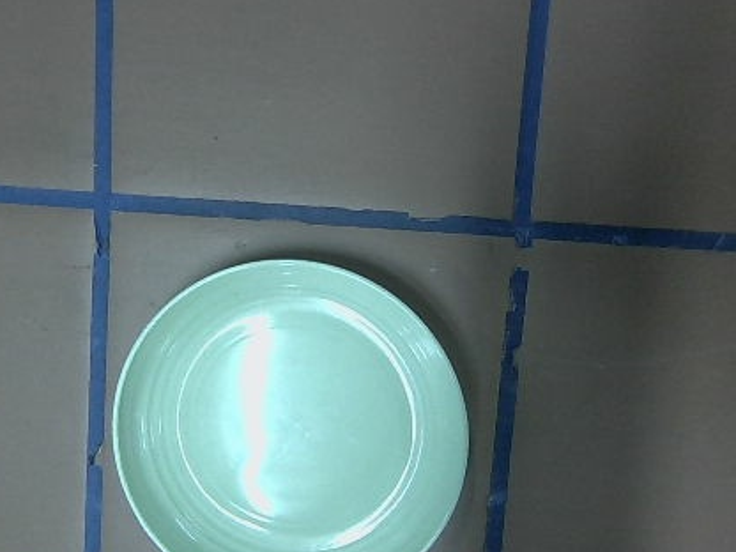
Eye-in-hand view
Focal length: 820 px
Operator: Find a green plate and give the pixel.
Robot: (291,430)
